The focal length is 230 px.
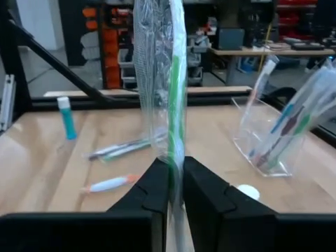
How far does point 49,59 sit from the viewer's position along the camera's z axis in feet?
1.848

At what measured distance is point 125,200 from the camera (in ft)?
0.208

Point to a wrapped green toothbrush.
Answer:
(171, 105)

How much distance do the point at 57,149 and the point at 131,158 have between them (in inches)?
6.26

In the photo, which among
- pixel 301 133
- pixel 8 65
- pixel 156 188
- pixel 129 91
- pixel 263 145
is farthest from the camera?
pixel 129 91

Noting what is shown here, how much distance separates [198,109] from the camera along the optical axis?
2.162ft

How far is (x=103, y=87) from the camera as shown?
2689mm

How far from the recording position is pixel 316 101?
1.102ft

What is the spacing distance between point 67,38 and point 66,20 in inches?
11.46

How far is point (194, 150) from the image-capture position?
0.460 m

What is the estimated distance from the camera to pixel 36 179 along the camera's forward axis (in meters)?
0.364

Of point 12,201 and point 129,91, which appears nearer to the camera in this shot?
point 12,201

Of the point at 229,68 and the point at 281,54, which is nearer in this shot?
the point at 281,54

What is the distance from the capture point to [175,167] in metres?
0.095

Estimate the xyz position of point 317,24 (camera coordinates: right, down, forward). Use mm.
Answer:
(2070, -1406, 3279)

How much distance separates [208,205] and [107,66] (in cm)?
271.3

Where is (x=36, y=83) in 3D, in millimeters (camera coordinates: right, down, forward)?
(-2131, -699, 3514)

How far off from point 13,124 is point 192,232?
606mm
